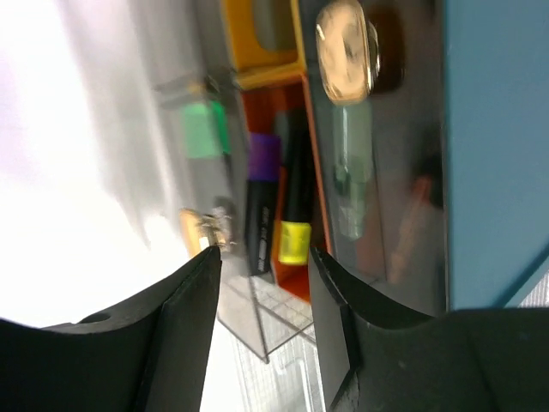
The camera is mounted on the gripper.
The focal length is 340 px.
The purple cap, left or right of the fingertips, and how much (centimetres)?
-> left by 0.3 cm
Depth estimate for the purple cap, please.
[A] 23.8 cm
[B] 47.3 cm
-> [A]
